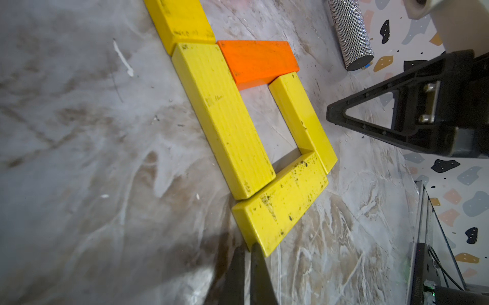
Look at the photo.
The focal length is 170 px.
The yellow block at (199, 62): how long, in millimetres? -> about 87 mm
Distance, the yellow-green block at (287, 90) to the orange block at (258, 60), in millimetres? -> about 34 mm
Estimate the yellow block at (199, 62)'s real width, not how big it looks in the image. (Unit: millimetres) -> about 30 mm
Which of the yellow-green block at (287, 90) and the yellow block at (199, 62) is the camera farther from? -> the yellow-green block
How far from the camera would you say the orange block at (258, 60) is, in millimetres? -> about 129 mm
